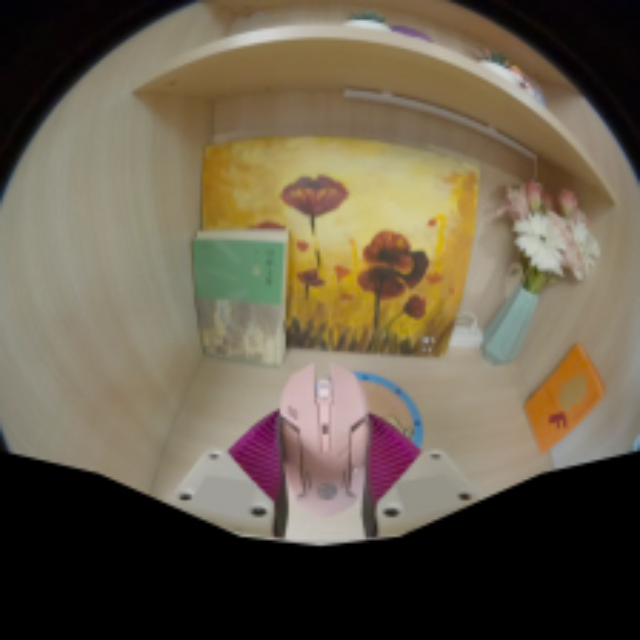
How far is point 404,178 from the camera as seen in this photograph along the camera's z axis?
0.344 metres

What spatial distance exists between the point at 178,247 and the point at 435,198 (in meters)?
0.433

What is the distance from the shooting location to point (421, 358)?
50.1cm

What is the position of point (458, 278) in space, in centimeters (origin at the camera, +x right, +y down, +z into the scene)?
(25.7, -7.6, 41.1)

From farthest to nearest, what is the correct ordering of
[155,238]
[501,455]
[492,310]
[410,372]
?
[492,310], [410,372], [501,455], [155,238]

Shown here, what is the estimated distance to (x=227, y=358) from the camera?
1.553 ft

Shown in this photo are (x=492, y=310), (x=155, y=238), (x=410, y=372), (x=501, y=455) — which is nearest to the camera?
(x=155, y=238)

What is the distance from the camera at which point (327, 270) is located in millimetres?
429

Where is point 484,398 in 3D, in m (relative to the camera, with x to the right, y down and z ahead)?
(0.338, 0.164, 0.415)

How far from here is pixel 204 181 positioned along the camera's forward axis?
367 millimetres

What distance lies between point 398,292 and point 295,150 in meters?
0.307

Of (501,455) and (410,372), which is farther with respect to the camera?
(410,372)

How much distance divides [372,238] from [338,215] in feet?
0.225

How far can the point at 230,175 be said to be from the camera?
0.362 meters

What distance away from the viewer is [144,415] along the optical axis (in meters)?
0.273

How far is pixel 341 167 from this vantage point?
34.7cm

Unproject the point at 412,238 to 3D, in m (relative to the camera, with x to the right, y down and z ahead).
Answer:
(0.156, -0.137, 0.389)

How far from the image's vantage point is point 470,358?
19.85 inches

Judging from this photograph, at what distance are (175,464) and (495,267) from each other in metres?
0.754

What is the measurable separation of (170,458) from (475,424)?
1.766 feet

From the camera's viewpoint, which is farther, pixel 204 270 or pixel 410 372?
pixel 410 372

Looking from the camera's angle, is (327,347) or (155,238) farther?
(327,347)

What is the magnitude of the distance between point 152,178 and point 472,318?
2.281 ft
